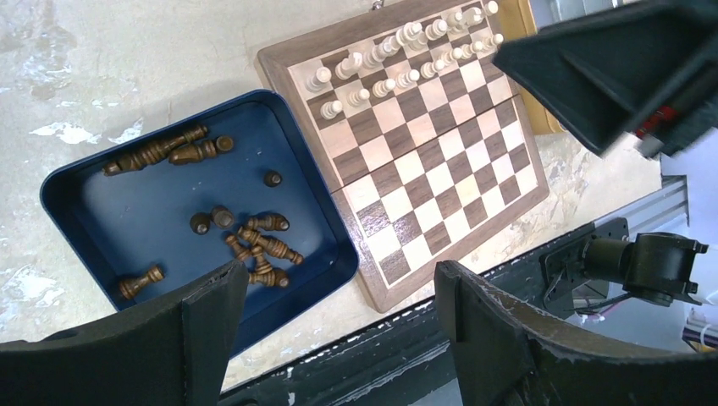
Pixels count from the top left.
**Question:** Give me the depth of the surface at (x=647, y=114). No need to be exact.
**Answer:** roughly 156 mm

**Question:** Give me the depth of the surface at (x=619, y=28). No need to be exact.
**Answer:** roughly 157 mm

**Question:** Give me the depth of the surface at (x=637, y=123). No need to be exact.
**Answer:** roughly 159 mm

